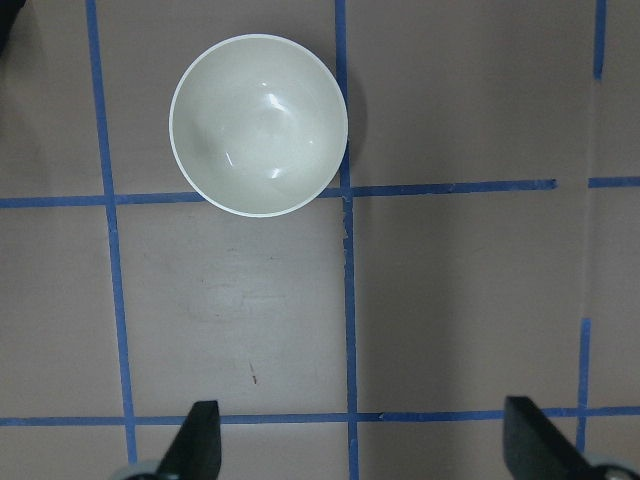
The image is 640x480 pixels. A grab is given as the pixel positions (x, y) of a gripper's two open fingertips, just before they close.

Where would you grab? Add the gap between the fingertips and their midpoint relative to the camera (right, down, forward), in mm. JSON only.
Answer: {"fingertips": [[184, 67], [241, 105]], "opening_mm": 62, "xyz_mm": [-105, -139, 427]}

